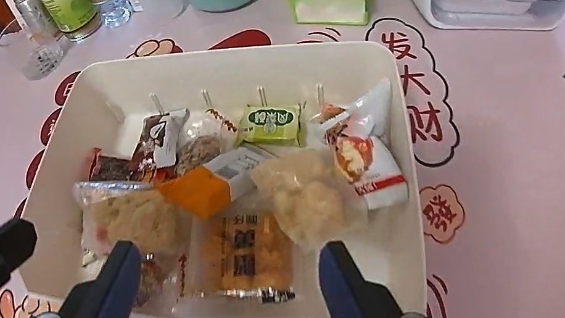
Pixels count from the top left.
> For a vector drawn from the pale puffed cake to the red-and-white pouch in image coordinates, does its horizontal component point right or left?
Right
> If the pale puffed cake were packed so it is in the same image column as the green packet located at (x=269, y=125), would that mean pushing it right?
Yes
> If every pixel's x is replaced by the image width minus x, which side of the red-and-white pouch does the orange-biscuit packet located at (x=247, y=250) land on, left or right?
Right
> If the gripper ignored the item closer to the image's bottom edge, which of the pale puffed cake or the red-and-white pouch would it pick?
The red-and-white pouch
